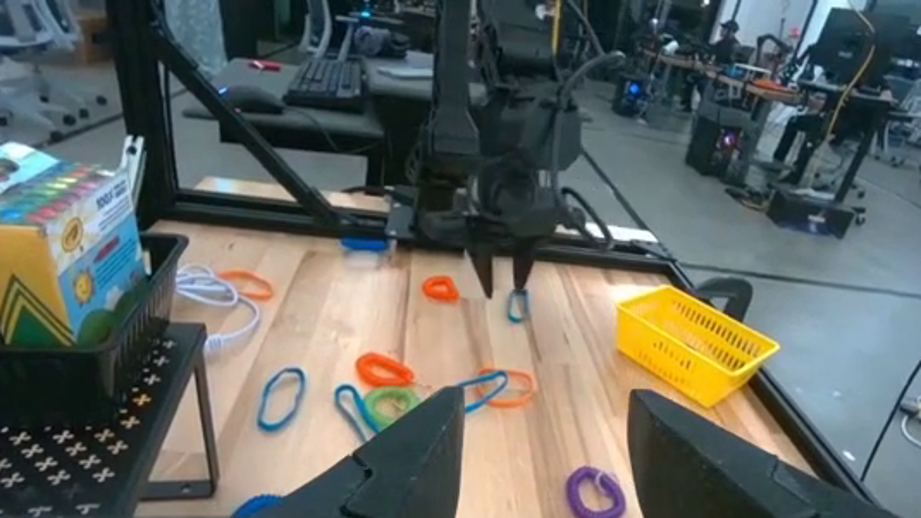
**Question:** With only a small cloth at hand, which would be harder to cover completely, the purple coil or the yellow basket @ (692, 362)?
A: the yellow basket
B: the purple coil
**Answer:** A

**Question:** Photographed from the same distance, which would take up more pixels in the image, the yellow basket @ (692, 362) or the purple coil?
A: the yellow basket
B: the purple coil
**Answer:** A

